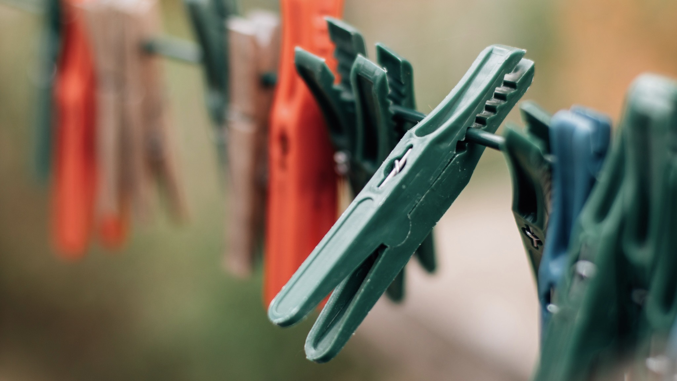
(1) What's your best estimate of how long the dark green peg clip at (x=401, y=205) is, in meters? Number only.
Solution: 0.077
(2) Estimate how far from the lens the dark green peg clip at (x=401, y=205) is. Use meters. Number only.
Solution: 0.185
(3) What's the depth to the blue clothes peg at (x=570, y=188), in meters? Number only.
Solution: 0.177
